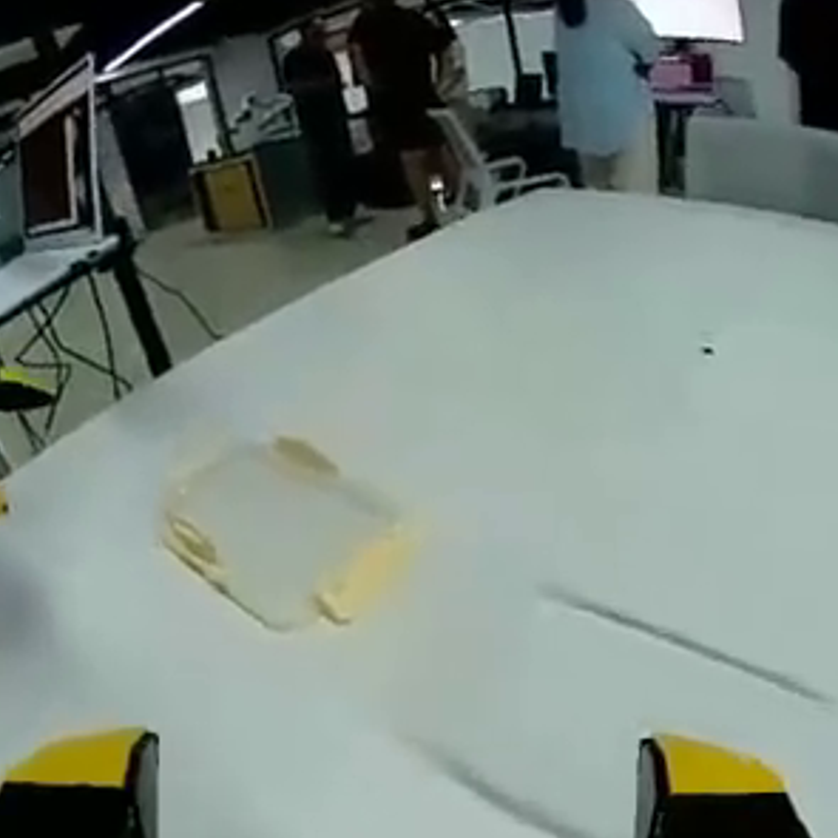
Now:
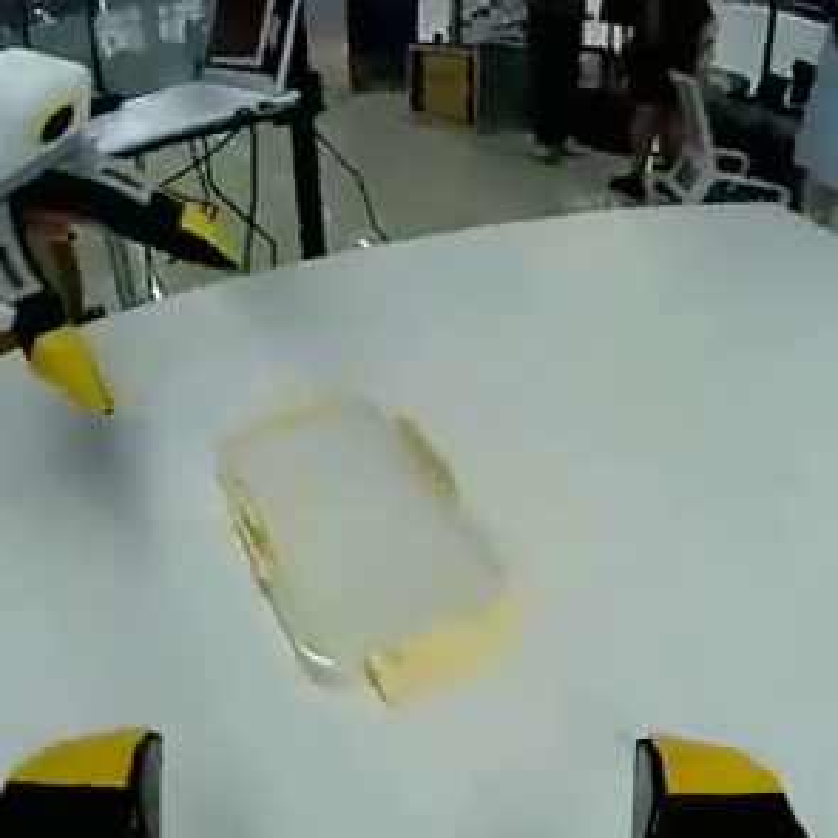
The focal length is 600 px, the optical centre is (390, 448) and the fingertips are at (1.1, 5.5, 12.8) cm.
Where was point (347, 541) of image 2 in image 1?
[272, 534]
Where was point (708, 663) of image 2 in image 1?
[581, 519]
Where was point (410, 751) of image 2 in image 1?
[371, 647]
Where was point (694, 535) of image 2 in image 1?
[538, 441]
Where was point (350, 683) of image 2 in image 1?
[307, 622]
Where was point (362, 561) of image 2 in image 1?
[287, 542]
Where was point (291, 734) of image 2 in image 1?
[276, 673]
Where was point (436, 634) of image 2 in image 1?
[360, 566]
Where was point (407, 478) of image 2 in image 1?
[297, 480]
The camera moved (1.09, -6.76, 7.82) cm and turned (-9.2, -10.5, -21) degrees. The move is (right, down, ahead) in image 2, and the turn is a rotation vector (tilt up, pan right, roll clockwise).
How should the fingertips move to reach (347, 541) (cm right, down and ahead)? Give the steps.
Same point in image 1: (272, 534)
Lens distortion: small
Without the rotation = (272, 534) rotated by (9.2, 10.5, 21) degrees = (377, 411)
Shift in y = 411 - 541 = -130 px
Pixels from centre = 411 - 448 = -37 px
Depth = (focal length * move down - pixels from centre * move ahead) / shift = (600 * (-6.76) - (-37) * 7.82) / (-130) = (-4056 - (-289.34)) / (-130) = -3766.66 / (-130) = 29.0 cm
Right of the camera = (x - centre x) * depth / focal length = (347 - 390) * 29.0 / 600 = -2.1 cm
Down from the camera = (y - centre y) * depth / focal length = (541 - 448) * 29.0 / 600 = 4.5 cm
Offset = (right, down, depth) - fingertips = (-2.1, 4.5, 29.0) - (1.1, 5.5, 12.8) = (-3.2, -1.0, 16.2) cm
Would the fingertips close on that exact spot? no
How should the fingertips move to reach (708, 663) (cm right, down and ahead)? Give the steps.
Same point in image 1: (581, 519)
Lens distortion: too large to triangulate
Depth by eye: about 23.6 cm
Right of the camera: about 14.6 cm
Down from the camera: about 9.9 cm
Offset = (right, down, depth) - fingertips = (14.6, 9.9, 23.6) - (1.1, 5.5, 12.8) = (13.5, 4.4, 10.8) cm
Would the fingertips close on that exact spot? no
